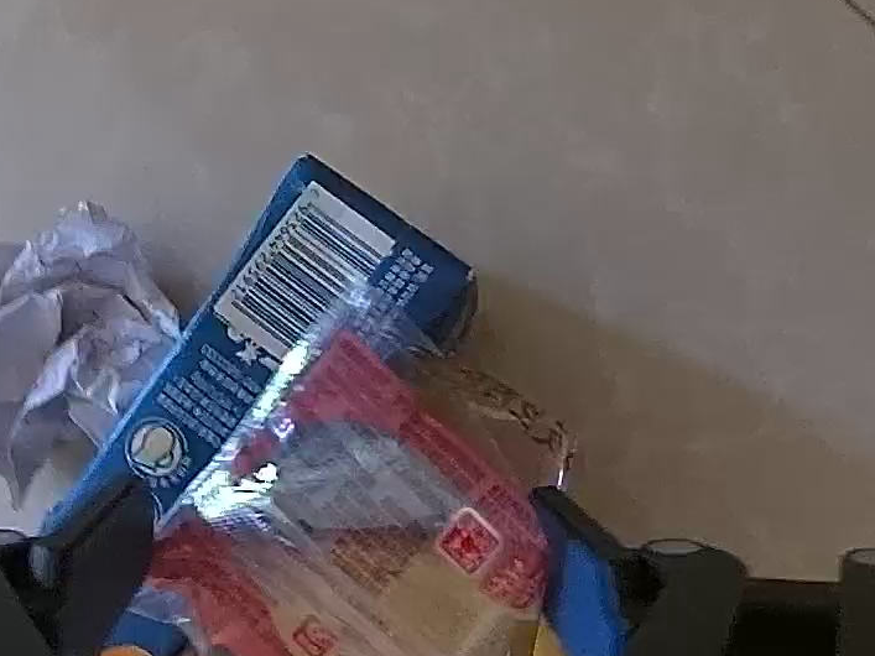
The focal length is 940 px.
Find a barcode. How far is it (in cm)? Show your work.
Position in the image: (318, 250)
Opposite edges: (252, 342), (354, 211)
Size in pixels = √((354 − 252)² + (342 − 211)²) = 166 px
Physical size ≈ 3.4 cm
Depth = focal length × physical size / size in pixels = 940 × 3.4 / 166 = 19.3 cm
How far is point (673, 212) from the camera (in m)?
0.229
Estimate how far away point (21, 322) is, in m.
0.231
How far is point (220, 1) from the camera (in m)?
0.271
